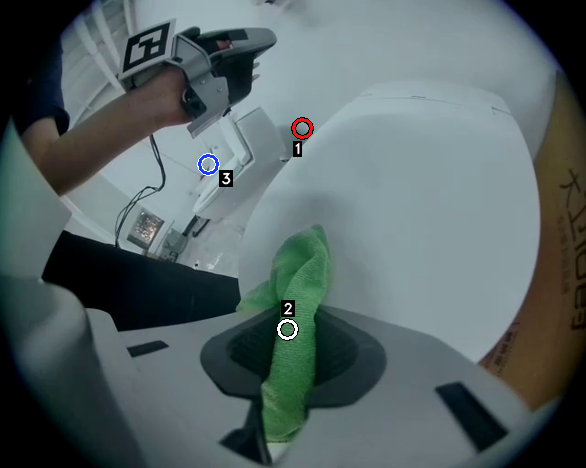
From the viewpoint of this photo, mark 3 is 1935 mm away.
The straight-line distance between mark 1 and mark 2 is 1086 mm.
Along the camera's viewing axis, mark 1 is 821 mm out.
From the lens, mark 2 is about 69 mm away.
